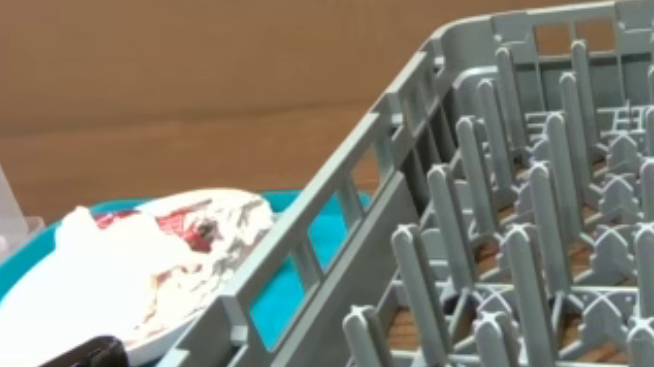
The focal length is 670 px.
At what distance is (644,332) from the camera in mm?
208

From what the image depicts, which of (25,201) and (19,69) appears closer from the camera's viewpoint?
(25,201)

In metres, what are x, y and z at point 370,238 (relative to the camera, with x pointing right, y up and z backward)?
(0.025, -0.029, -0.370)

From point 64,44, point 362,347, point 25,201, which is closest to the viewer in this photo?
point 362,347

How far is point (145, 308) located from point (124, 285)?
0.083 feet

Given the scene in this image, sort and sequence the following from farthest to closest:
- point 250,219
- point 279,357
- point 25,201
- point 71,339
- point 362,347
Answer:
point 25,201 → point 250,219 → point 71,339 → point 279,357 → point 362,347

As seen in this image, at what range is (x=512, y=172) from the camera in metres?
0.462

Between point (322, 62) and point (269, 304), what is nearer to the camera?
point (269, 304)

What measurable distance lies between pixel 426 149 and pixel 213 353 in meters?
0.209

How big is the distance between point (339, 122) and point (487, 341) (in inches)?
17.46

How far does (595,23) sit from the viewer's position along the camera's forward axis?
471mm

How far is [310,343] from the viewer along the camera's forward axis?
0.318m

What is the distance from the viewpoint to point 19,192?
0.765 meters

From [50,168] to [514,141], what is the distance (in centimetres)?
54.3

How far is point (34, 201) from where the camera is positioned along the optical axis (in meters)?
0.726

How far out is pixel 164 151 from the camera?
2.433ft

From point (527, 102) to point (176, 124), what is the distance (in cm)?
44.6

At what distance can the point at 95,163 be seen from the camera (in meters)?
0.772

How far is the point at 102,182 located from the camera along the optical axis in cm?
71.6

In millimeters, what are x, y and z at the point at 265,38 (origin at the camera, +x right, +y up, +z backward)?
(-61, 151, -703)

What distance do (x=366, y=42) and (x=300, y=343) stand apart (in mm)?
403

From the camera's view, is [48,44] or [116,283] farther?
[48,44]

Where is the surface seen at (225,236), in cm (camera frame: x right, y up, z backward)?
(-6.6, -3.5, -48.1)
